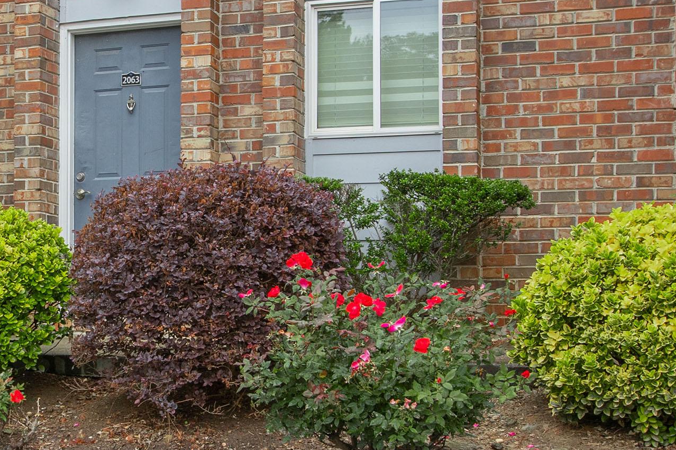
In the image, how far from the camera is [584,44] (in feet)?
22.5

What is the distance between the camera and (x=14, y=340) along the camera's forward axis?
16.9ft

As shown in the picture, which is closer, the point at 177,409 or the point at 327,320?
the point at 327,320

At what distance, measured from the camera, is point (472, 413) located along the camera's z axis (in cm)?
381

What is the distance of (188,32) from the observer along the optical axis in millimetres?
7255

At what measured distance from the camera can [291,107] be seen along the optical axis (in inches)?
277

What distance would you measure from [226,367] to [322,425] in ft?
3.65

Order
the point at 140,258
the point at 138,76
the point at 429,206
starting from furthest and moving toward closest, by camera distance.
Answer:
the point at 138,76, the point at 429,206, the point at 140,258

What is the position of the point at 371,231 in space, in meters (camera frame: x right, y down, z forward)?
(0.23, 0.04, 6.92)

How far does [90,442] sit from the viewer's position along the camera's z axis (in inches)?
182

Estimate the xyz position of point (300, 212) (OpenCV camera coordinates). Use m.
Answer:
(-0.20, -0.06, 5.04)

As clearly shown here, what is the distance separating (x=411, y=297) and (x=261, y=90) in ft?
9.66

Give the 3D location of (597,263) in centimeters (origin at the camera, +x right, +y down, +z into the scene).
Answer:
(116, 18, 452)

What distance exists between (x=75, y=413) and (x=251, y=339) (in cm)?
119

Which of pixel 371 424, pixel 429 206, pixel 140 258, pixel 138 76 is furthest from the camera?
pixel 138 76

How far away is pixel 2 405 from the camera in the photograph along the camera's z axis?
4258 mm

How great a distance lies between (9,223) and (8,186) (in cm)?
222

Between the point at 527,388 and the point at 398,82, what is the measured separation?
3.31m

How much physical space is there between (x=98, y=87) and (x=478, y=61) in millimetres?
3069

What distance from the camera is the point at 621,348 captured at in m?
4.35

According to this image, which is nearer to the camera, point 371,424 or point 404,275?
point 371,424

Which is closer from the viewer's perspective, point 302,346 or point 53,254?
point 302,346

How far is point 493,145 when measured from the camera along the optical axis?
6.98m
